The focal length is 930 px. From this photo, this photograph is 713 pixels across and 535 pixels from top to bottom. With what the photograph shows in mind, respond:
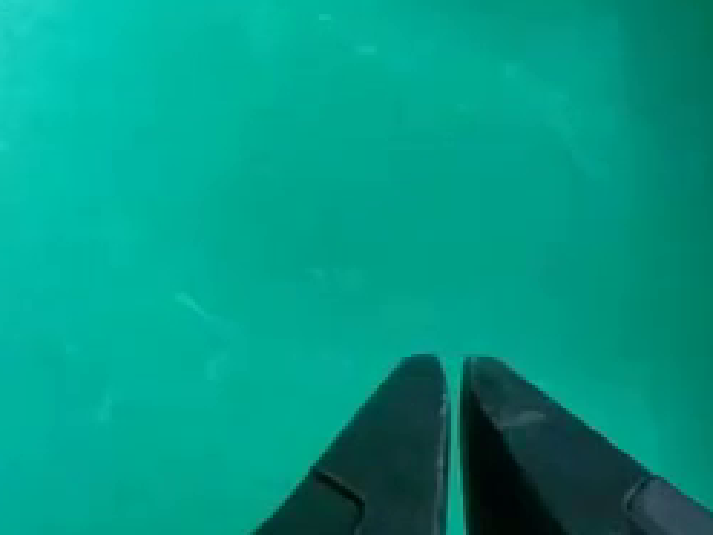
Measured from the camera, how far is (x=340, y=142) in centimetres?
23.3

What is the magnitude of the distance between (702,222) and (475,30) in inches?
3.41

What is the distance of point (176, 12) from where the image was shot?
23.0cm

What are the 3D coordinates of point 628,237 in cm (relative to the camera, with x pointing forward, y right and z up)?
(25.7, 7.5, 0.8)

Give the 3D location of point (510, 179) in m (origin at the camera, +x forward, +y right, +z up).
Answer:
(0.249, 0.041, 0.023)

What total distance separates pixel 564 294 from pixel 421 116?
5.9 cm

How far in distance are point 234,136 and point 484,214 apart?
0.219 feet

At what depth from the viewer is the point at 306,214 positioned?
221 mm

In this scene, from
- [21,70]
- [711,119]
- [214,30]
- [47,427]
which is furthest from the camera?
[711,119]

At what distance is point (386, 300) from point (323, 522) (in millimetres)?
152

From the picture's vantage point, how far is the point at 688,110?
28.7 cm

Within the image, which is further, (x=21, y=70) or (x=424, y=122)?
(x=424, y=122)

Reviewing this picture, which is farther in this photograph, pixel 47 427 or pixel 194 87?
pixel 194 87

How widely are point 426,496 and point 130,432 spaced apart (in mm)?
125

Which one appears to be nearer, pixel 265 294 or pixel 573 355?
pixel 265 294

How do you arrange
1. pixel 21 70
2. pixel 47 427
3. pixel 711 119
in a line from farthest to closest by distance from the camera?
pixel 711 119 → pixel 21 70 → pixel 47 427

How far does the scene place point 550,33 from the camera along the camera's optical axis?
27.8 cm

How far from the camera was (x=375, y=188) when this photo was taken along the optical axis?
0.758 ft

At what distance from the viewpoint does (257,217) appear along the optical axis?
21.5 cm

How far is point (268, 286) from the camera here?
0.689 ft

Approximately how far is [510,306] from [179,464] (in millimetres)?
91

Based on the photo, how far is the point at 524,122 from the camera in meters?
0.259

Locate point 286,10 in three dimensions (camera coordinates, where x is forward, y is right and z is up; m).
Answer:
(0.243, -0.018, 0.067)
